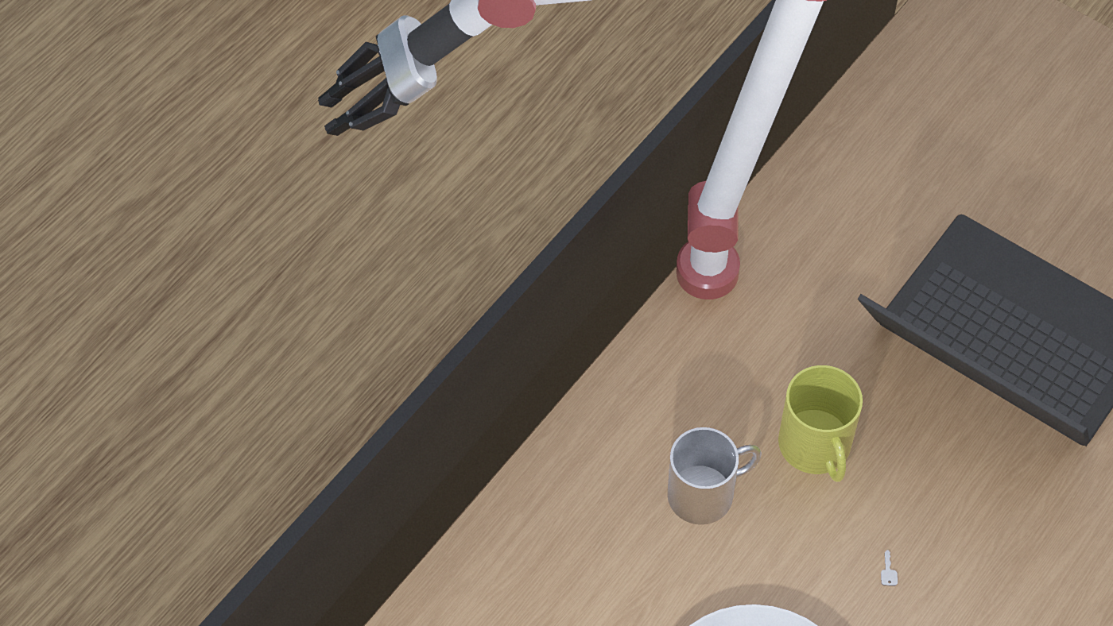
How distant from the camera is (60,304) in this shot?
11.567 ft

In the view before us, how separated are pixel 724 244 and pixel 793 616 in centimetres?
47.8

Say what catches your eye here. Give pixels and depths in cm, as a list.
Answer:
- laptop (1010, 326): 243.6 cm
- key (888, 573): 227.3 cm

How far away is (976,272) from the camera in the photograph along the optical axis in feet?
8.138

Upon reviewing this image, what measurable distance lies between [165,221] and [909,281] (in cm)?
167.6

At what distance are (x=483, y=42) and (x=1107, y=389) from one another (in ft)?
5.891

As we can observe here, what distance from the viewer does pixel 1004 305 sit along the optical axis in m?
2.452

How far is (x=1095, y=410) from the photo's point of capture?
2.372 m

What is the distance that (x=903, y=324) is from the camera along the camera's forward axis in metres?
2.250

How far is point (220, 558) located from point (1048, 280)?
1531mm

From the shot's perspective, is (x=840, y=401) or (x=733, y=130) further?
(x=840, y=401)

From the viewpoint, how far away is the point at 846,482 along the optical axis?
2340 millimetres

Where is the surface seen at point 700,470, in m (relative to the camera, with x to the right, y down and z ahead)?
(0.180, 0.197, 2.347)

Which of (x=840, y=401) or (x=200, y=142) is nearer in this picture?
(x=840, y=401)

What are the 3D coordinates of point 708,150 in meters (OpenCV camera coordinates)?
(0.211, -0.225, 2.606)

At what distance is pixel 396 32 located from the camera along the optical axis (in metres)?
2.144

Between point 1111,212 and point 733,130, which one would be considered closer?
point 733,130

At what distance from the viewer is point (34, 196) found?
143.82 inches
